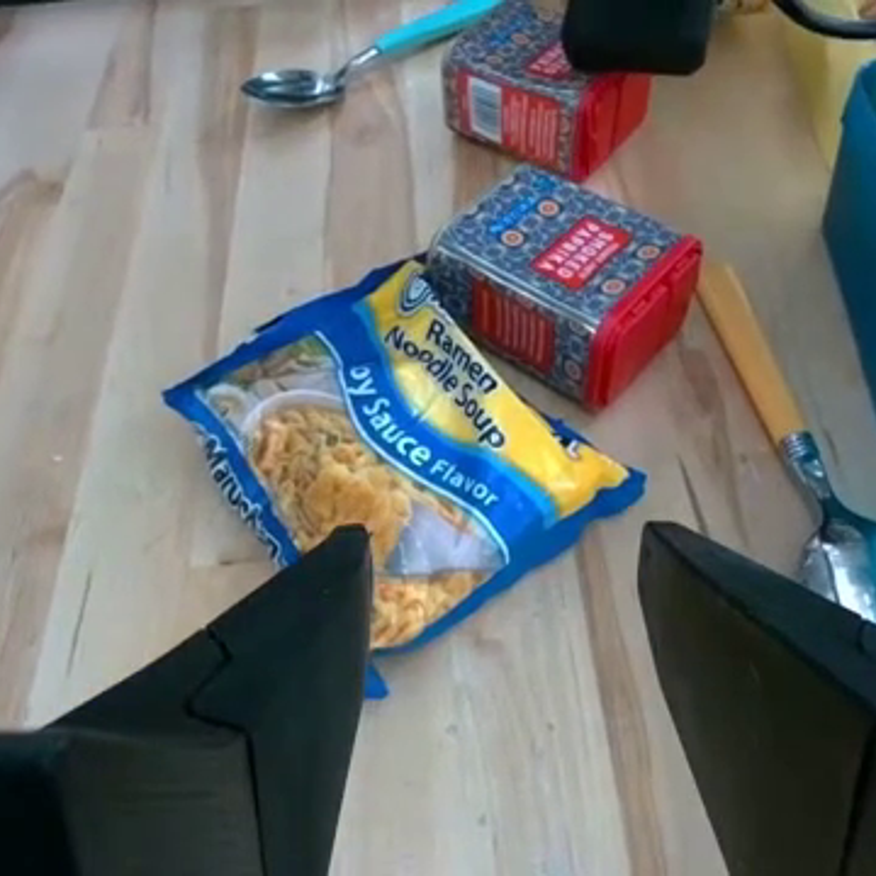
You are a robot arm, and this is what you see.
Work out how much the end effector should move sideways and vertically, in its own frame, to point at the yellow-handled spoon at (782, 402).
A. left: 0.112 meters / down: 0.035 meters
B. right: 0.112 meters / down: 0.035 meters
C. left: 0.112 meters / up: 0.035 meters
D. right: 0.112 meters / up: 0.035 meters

B

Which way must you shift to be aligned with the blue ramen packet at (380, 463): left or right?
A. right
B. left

B

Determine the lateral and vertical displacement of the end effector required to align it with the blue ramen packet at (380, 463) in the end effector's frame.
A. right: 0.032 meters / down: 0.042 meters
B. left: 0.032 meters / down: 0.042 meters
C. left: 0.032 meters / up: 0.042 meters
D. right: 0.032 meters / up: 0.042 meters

B

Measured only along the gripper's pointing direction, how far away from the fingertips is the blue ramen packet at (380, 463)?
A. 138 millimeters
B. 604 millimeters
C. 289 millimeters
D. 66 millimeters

A

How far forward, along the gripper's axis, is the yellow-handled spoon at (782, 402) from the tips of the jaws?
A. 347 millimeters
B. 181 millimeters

B

